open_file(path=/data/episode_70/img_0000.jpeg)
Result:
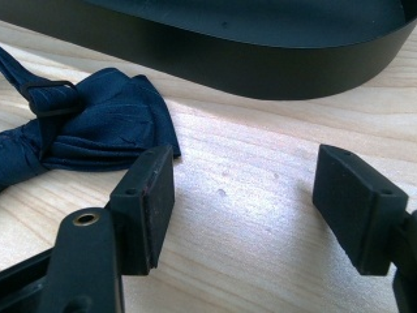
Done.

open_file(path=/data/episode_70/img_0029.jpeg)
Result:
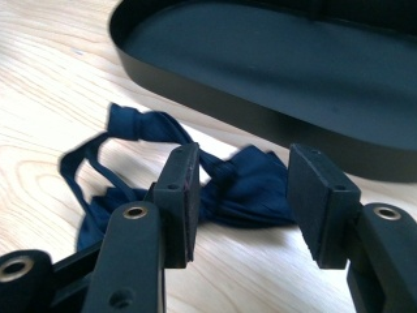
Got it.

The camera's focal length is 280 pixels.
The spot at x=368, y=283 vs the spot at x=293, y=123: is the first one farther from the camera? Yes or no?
No.
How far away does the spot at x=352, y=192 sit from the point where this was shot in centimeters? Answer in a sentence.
The depth is 7.0 cm.
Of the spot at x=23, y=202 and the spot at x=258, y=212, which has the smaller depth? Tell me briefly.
Closer: the spot at x=258, y=212
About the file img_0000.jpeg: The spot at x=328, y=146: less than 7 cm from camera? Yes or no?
No.
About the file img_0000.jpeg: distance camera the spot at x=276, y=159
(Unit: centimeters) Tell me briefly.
About 11.7 cm from the camera.
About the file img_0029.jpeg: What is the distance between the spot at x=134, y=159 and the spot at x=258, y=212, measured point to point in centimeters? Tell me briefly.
Best guess: 8.7 cm.
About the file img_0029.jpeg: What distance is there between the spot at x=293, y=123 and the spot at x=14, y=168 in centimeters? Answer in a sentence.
I get 17.8 cm.
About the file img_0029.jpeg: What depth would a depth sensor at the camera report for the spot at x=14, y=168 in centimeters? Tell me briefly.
Roughly 18.9 cm.
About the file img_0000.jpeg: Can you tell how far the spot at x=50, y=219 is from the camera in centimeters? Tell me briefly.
Maybe 10.7 cm.
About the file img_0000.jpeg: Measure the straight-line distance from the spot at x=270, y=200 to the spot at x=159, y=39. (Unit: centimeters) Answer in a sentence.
I'd say 8.2 cm.
